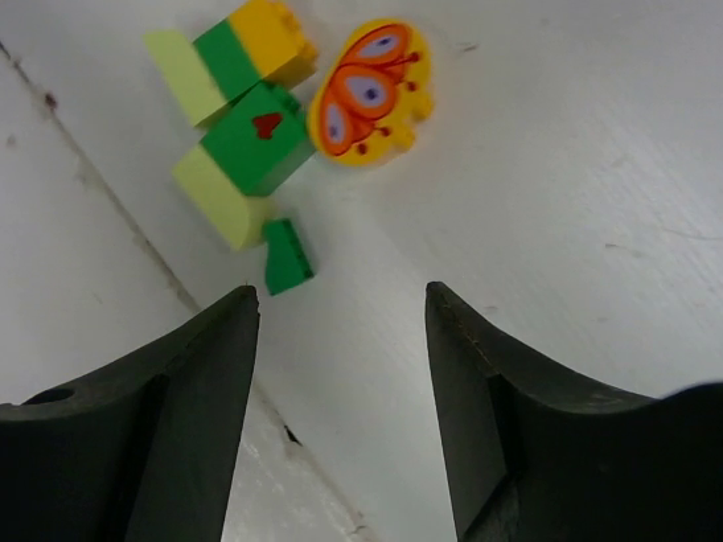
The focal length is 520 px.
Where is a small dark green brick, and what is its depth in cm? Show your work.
Location: (287, 258)
Opposite edges: (266, 224), (293, 287)
Size in the image = sqrt((293 - 266)^2 + (287 - 224)^2) = 69 px
Real size: about 3.2 cm
Depth = focal length * real size / size in the image = 520 * 3.2 / 69 = 24.1 cm
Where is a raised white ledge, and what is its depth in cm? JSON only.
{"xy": [27, 304], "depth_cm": 28.1}
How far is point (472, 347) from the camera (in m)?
0.096
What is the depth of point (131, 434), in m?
0.067
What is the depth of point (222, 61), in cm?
22.6
